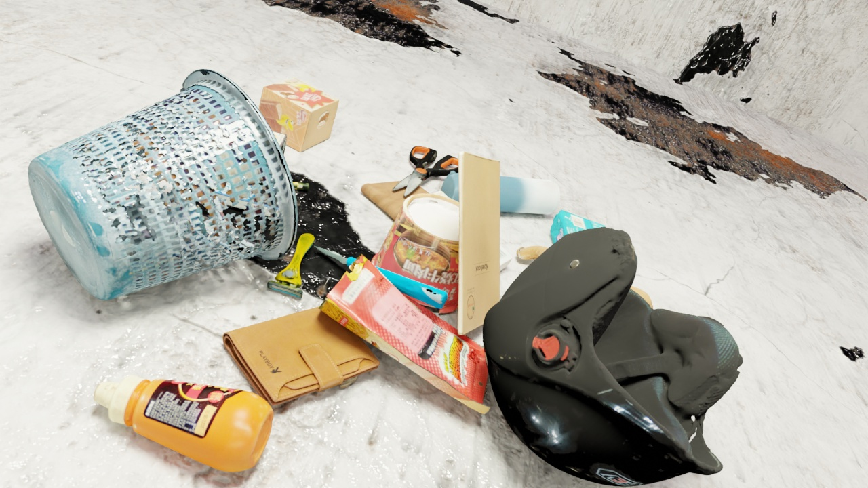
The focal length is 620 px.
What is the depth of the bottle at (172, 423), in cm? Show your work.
Edges: (93, 398), (271, 425)
Actual size ≈ 15.3 cm
Apparent size = sqrt((271 - 93)^2 + (425 - 398)^2) = 180 px
Distance = focal length * actual size / apparent size = 620 * 15.3 / 180 = 52.7 cm
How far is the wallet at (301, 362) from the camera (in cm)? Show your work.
Edges: (223, 336), (379, 363)
Actual size ≈ 16.5 cm
Apparent size = sqrt((379 - 223)^2 + (363 - 336)^2) = 158 px
Distance = focal length * actual size / apparent size = 620 * 16.5 / 158 = 64.7 cm
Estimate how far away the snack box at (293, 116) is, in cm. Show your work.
Edges: (258, 107), (337, 107)
Actual size ≈ 13.3 cm
Apparent size = 337 - 258 = 79 px
Distance = focal length * actual size / apparent size = 620 * 13.3 / 79 = 104.4 cm
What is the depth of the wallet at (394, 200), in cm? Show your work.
Edges: (361, 191), (426, 191)
Actual size ≈ 10.4 cm
Apparent size = 426 - 361 = 65 px
Distance = focal length * actual size / apparent size = 620 * 10.4 / 65 = 99.2 cm
